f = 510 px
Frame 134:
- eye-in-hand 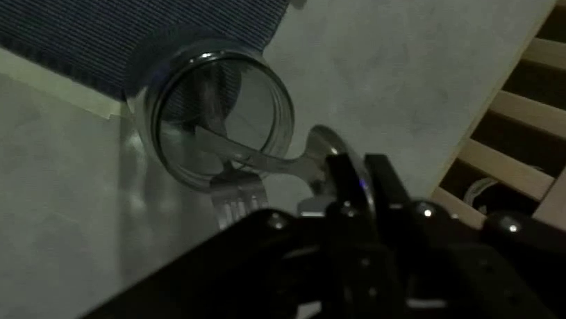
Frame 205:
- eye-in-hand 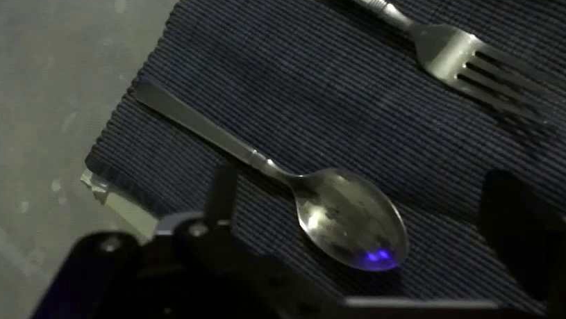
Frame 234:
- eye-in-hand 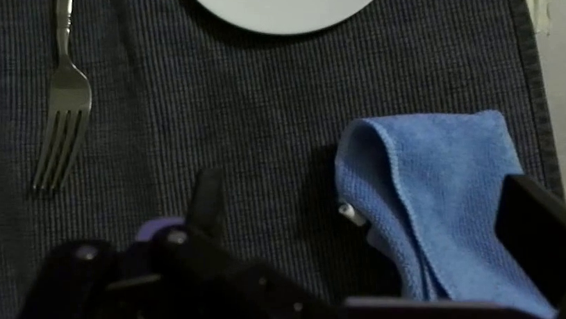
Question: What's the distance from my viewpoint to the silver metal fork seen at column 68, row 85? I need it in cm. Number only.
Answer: 29.1

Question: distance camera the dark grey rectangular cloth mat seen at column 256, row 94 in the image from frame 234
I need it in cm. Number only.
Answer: 28.8

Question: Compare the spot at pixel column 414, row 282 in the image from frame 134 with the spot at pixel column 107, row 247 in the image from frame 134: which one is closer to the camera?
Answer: spot at pixel column 414, row 282 in the image from frame 134

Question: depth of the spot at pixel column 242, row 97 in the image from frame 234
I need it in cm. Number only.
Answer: 28.9

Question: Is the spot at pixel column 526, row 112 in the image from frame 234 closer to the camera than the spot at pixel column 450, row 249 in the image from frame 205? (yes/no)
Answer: No.

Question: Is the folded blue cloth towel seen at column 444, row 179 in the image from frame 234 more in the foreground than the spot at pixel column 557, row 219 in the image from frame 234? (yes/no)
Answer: No.

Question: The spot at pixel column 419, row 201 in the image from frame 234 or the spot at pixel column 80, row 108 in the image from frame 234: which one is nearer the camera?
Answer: spot at pixel column 419, row 201 in the image from frame 234

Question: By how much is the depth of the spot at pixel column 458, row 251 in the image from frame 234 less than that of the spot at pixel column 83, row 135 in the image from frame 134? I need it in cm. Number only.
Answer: 9.1

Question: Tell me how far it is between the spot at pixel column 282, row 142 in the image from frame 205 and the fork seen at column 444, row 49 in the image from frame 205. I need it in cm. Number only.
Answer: 9.2

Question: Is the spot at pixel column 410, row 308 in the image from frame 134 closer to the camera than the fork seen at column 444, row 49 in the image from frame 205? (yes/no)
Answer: Yes.

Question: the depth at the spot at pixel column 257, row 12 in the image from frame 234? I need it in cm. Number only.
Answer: 27.8

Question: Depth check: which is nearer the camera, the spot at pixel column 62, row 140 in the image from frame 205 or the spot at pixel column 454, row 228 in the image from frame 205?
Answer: spot at pixel column 454, row 228 in the image from frame 205

